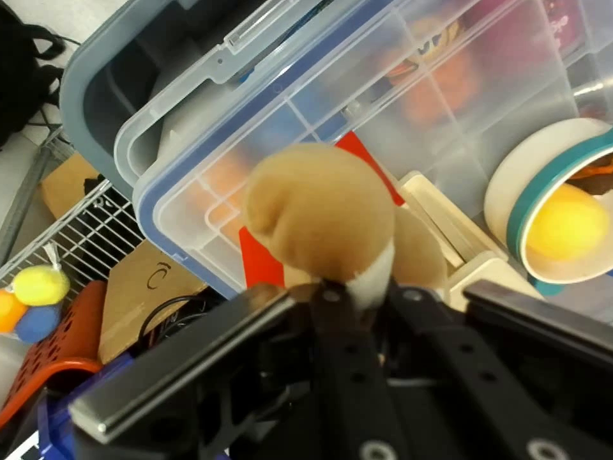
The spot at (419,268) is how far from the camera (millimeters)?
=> 167
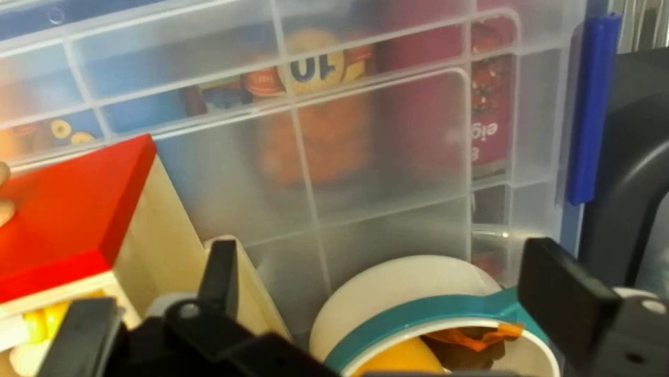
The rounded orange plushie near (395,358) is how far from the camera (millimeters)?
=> 274
